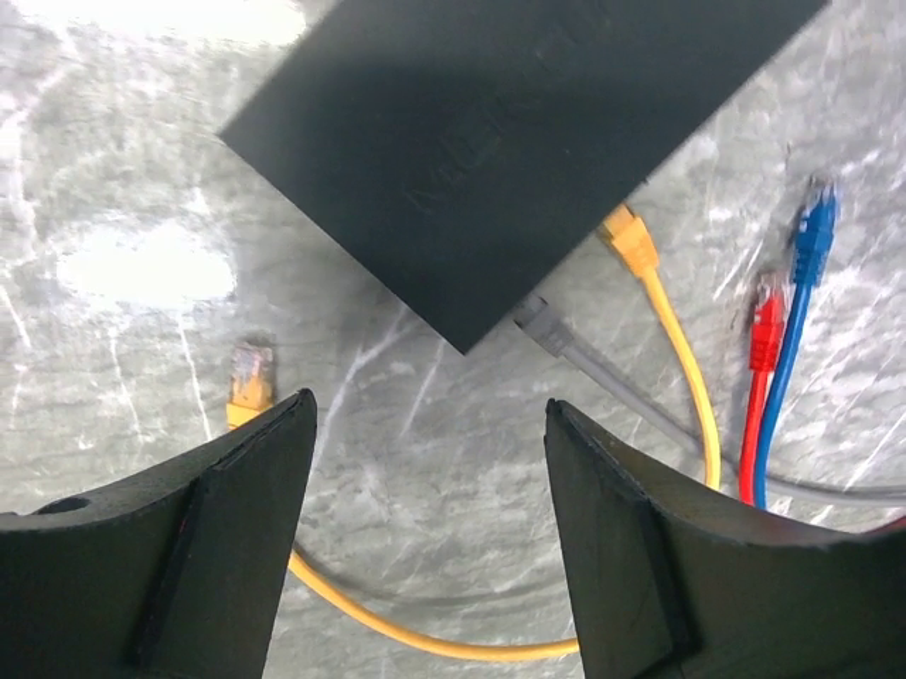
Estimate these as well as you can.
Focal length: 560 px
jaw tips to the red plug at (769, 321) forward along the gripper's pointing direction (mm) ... 74
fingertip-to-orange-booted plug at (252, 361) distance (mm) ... 75
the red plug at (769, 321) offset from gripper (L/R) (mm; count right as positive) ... 138
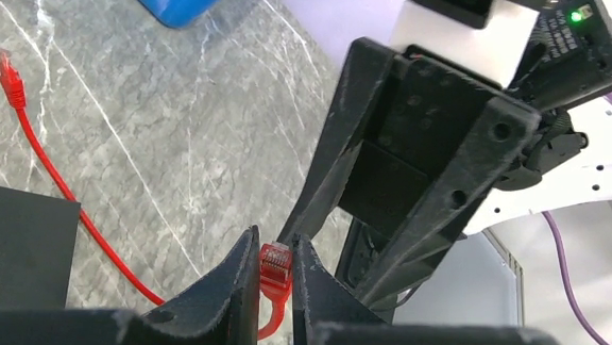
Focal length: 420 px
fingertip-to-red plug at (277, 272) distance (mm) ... 13
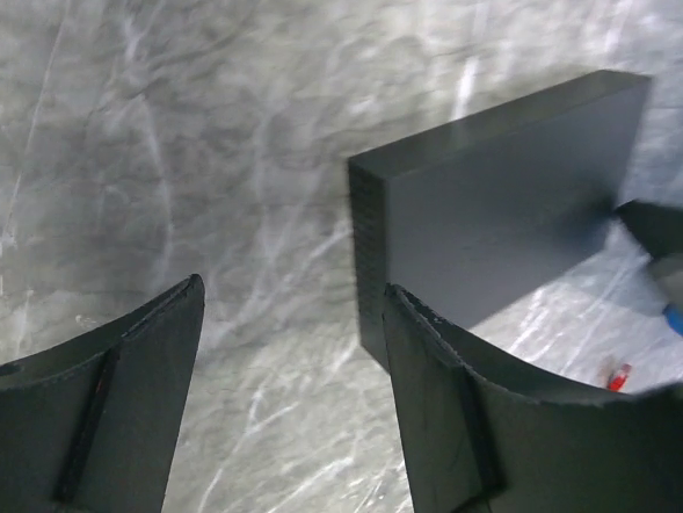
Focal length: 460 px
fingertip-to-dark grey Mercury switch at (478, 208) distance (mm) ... 88
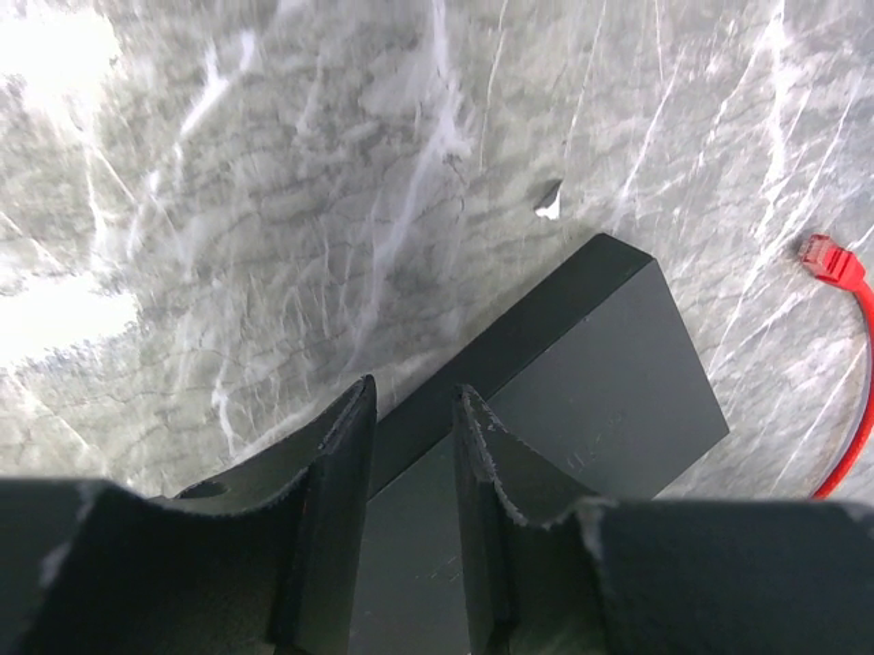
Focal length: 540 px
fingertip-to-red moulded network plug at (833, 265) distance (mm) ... 192
